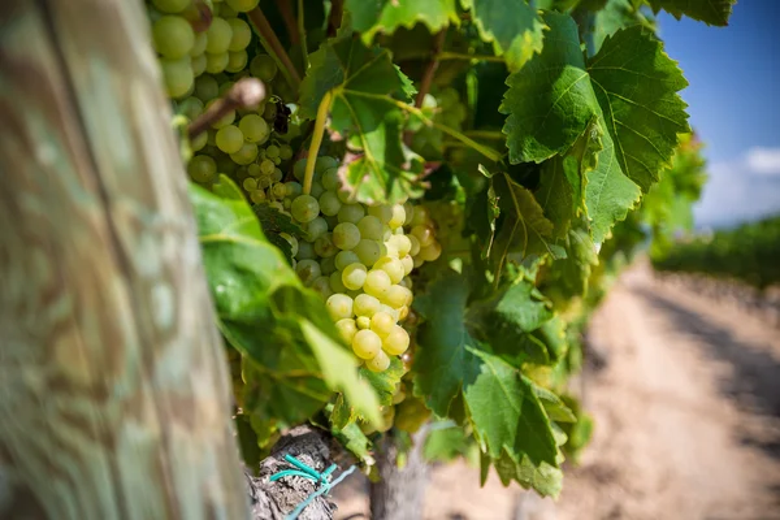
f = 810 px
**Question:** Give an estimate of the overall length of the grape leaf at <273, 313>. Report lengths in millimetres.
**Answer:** The physical length of the grape leaf at <273, 313> comes to roughly 147 mm.

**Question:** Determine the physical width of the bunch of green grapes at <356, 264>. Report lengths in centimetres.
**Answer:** Measured across, the bunch of green grapes at <356, 264> comes to 8.0 cm.

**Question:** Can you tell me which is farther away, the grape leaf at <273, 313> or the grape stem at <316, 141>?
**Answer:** Of the pair the grape leaf at <273, 313> and the grape stem at <316, 141>, the one farther out is the grape stem.

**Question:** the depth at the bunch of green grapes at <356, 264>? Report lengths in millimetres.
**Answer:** From the viewpoint of this photo, the bunch of green grapes at <356, 264> is 531 mm away.

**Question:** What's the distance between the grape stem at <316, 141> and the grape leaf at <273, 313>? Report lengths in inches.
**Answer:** The straight-line distance between the grape stem at <316, 141> and the grape leaf at <273, 313> is 6.0 in.

